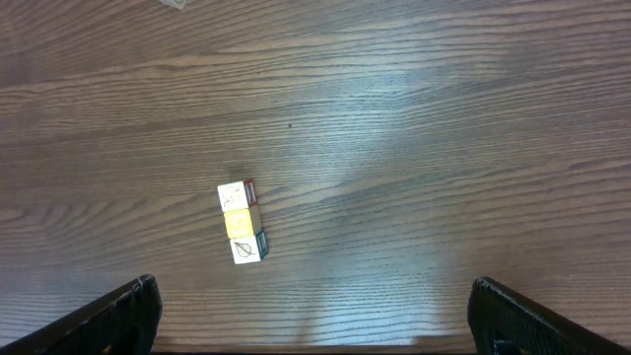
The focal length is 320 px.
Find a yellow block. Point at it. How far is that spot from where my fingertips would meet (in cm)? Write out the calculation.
Where the fingertips would meet: at (312, 293), depth ≈ 9.5 cm
Yellow block: at (242, 218), depth ≈ 34.8 cm
Forward = object depth - fingertip depth = 34.8 - 9.5 = 25.3 cm
Right of the fingertips ≈ -7.7 cm
Down from the fingertips ≈ 1.1 cm
Straight-line distance = sqrt(forward^2 + right^2 + down^2) = sqrt(25.3^2 + (-7.7)^2 + 1.1^2) = 26.5 cm
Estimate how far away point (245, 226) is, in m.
0.35
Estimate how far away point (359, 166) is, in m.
0.35
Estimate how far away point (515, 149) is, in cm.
32.3
